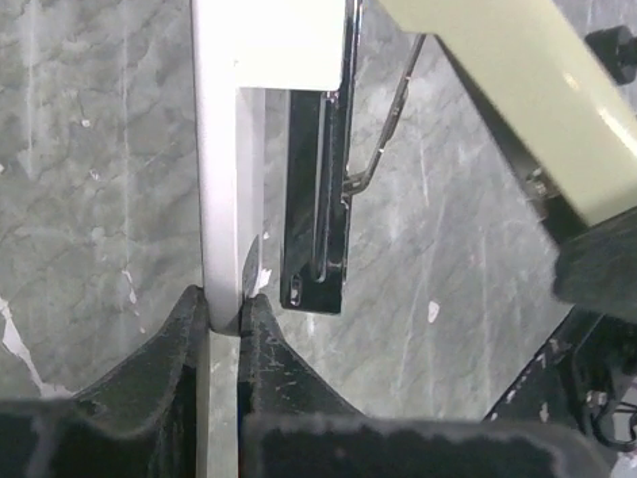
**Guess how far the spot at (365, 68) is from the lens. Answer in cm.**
25.5 cm

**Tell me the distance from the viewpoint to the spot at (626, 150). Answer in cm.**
10.4 cm

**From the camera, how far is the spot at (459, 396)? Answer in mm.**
300 mm

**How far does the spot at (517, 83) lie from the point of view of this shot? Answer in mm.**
101 mm

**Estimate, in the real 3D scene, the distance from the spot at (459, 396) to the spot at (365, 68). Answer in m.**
0.166 m

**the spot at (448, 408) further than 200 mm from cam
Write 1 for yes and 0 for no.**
1

